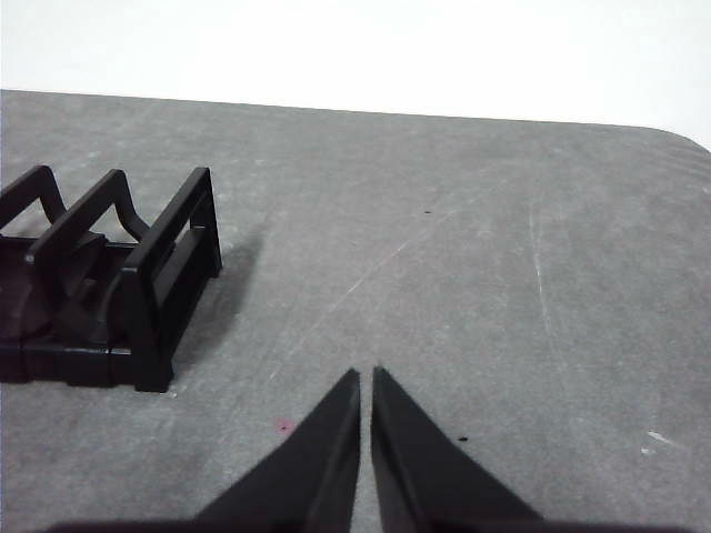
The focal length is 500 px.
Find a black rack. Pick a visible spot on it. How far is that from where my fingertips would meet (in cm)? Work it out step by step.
Where the fingertips would meet: at (368, 385), depth: about 12.3 cm
Black rack: at (104, 333), depth: about 26.3 cm
Forward = object depth - fingertip depth = 26.3 - 12.3 = 14.0 cm
Right of the fingertips: about -13.6 cm
Down from the fingertips: about 0.6 cm
Straight-line distance = sqrt(forward^2 + right^2 + down^2) = sqrt(14.0^2 + (-13.6)^2 + 0.6^2) = 19.5 cm
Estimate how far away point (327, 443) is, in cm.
8.5
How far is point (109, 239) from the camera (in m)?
0.389
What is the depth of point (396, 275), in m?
0.370
